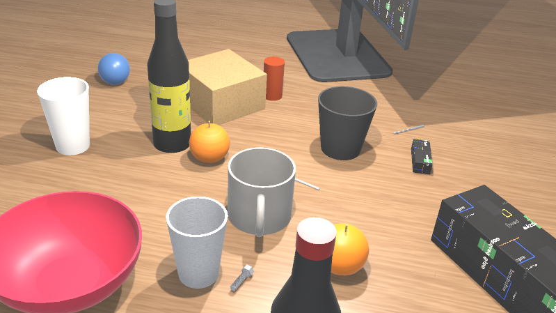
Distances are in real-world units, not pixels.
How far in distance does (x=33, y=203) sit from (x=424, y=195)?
53.4 centimetres

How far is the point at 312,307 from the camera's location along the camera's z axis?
1.554 ft

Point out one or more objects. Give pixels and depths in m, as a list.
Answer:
- ball (113, 68): 1.049 m
- box (421, 157): 0.917 m
- cylinder (274, 77): 1.046 m
- bowl (59, 252): 0.727 m

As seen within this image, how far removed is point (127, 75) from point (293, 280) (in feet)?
2.320

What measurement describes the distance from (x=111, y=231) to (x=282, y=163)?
0.785 feet

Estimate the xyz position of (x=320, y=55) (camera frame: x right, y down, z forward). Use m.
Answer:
(0.086, -0.204, 1.213)

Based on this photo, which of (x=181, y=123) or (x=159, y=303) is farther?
(x=181, y=123)

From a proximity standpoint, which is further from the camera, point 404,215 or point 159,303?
point 404,215

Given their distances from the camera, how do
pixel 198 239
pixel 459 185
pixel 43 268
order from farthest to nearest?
pixel 459 185
pixel 43 268
pixel 198 239

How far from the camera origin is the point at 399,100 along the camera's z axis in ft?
3.613

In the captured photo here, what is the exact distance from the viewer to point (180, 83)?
0.861 metres

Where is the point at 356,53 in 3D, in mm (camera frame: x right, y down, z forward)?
(161, -211, 1231)

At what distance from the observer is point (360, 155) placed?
946 mm

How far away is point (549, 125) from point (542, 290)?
0.495 m

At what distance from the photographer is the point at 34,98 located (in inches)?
40.59

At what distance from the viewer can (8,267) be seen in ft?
2.245

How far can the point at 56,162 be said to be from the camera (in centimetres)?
88.6

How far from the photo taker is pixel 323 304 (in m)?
0.476
